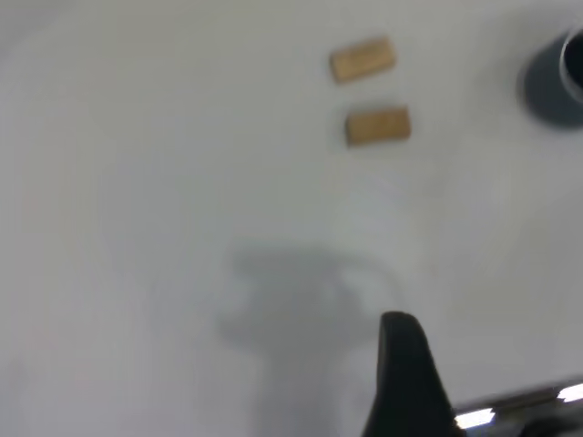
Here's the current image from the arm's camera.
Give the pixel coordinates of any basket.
I'd need a view that shows the basket, and this one doesn't.
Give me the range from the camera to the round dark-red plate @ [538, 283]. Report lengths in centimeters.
There isn't a round dark-red plate in this view.
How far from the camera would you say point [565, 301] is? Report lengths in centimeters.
56 cm.
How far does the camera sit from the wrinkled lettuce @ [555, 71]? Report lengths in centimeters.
No wrinkled lettuce in view, so I can't say.
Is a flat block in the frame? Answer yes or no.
Yes.
